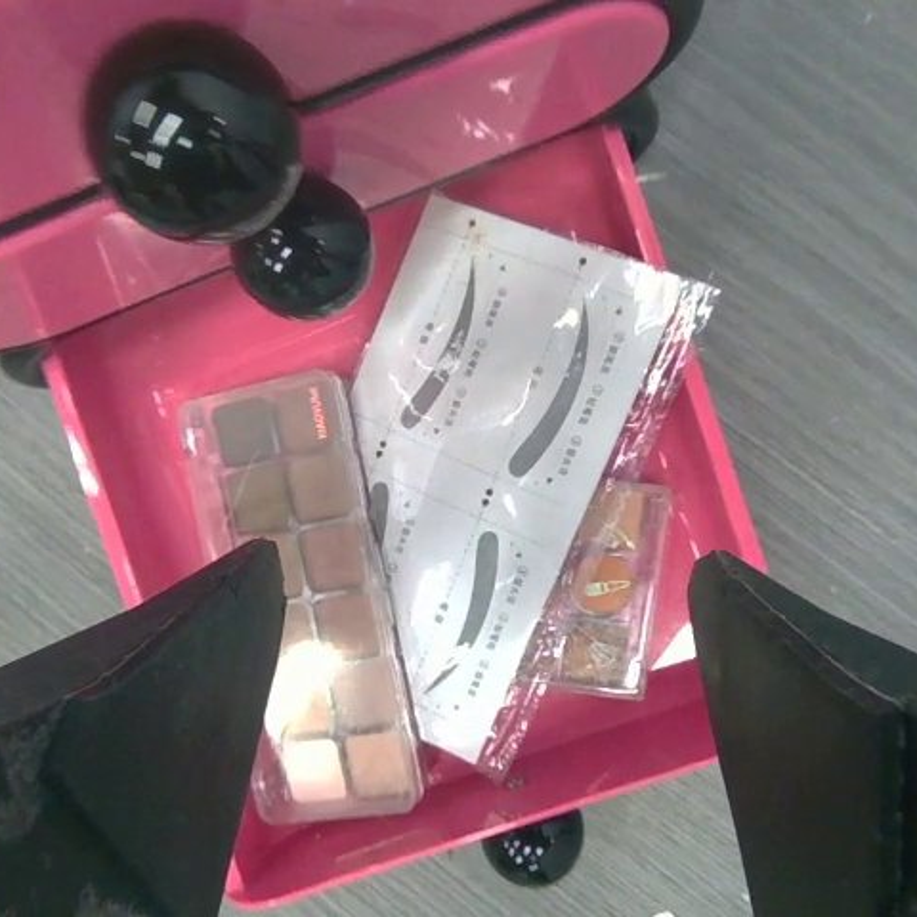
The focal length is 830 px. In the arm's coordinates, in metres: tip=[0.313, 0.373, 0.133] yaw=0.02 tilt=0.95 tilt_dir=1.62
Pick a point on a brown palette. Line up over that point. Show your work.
Brown palette: pixel (276, 476)
Where the gripper would land: (500, 553)
Offset right in the image ≈ -0.069 m
Offset up in the image ≈ 0.022 m
Image right, in the arm's axes = (cos(yaw), sin(yaw)) = (cos(0.02), sin(0.02)) = (1.000, 0.020)
Image up, in the arm's axes = (-sin(yaw), cos(yaw)) = (-0.020, 1.000)
Move = offset right · image right + offset up · image up = -0.069 · (1.000, 0.020) + 0.022 · (-0.020, 1.000) = (-0.069, 0.021) m
Target = tip + move = (0.313, 0.373) + (-0.069, 0.021) = (0.244, 0.394) m
Length of the move = √((-0.069)² + 0.021²) = 0.072 m
Lined up before moving (within 0.02 m)? 0.072 ≥ 0.02, so no
